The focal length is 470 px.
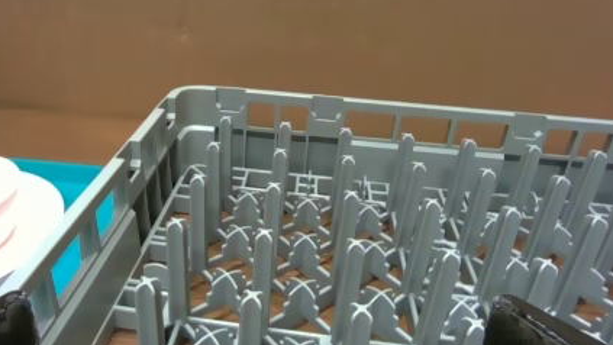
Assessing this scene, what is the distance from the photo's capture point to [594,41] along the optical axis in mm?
565

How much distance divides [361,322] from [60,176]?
0.363 m

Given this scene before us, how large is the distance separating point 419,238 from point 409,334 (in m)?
0.065

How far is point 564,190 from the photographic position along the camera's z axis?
384 millimetres

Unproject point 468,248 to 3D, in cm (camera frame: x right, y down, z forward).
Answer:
(13.0, 6.1, 40.0)

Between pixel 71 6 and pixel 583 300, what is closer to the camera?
pixel 583 300

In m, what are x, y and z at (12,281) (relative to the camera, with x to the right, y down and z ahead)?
(-0.135, 0.051, 0.205)

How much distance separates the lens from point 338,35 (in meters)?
0.566

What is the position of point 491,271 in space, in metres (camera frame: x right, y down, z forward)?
(0.128, 0.069, 0.347)

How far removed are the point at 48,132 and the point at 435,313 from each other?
1.638 ft

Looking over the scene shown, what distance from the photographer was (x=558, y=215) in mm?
402

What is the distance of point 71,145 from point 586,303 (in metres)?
0.532

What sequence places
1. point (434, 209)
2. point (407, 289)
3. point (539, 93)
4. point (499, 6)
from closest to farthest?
point (434, 209), point (407, 289), point (499, 6), point (539, 93)

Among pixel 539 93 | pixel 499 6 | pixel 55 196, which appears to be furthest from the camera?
pixel 539 93

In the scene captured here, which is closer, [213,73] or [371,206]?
[371,206]

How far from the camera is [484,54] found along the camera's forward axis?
575mm

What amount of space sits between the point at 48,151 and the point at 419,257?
0.427m

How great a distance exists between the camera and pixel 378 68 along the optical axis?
586 millimetres

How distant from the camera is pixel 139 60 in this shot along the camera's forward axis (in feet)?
1.916

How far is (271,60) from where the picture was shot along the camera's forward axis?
1.910 ft

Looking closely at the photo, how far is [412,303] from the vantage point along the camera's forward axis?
343 millimetres

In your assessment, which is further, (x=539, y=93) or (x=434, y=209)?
(x=539, y=93)

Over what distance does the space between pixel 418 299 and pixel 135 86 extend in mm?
446
